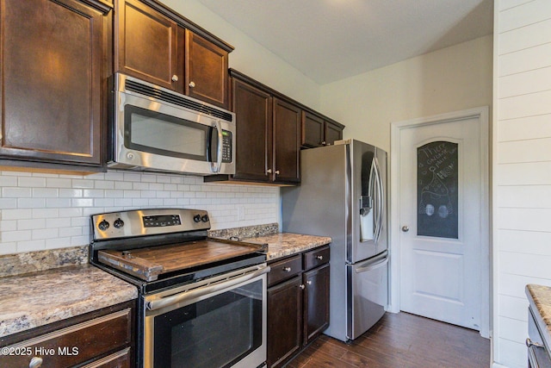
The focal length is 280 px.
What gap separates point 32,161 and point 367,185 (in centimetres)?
235

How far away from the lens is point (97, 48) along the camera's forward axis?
4.35 ft

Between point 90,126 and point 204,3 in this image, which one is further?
point 204,3

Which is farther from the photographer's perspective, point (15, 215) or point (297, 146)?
point (297, 146)

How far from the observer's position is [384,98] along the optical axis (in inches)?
127

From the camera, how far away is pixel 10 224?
1.32m

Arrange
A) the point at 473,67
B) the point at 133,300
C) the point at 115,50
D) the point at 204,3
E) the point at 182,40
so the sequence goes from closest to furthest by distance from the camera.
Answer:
1. the point at 133,300
2. the point at 115,50
3. the point at 182,40
4. the point at 204,3
5. the point at 473,67

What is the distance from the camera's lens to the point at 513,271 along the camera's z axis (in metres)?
1.84

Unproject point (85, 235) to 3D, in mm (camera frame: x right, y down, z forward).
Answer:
(-1065, 290, 1548)

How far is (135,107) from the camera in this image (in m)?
1.40

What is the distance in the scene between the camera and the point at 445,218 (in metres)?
2.83

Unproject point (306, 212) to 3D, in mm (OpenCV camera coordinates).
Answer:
(306, 276, 2684)

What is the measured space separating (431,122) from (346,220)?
1504 millimetres

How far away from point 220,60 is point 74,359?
176 cm

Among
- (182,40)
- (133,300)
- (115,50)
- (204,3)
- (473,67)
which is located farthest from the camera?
(473,67)

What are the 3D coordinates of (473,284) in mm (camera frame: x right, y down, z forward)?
(1921, 975, 2670)

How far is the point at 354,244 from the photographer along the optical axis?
2406 millimetres

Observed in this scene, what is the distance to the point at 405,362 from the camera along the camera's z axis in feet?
6.96

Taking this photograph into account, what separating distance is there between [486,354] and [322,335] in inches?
52.0

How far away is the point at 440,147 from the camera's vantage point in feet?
9.50

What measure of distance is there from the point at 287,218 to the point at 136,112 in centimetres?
184

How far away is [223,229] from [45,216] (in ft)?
3.99

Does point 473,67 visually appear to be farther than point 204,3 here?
Yes
